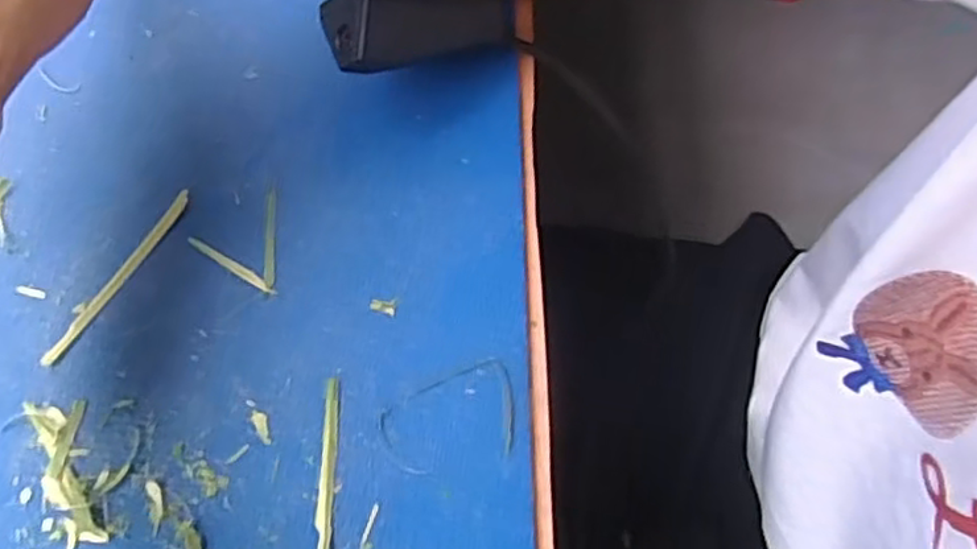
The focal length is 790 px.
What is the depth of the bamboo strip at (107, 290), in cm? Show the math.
Endpoints: (190, 194), (43, 366)
Real size ≈ 8.6 cm
Apparent size = √((190 − 43)² + (366 − 194)²) = 226 px
Distance from the camera = focal length × real size / apparent size = 790 × 8.6 / 226 = 30.1 cm
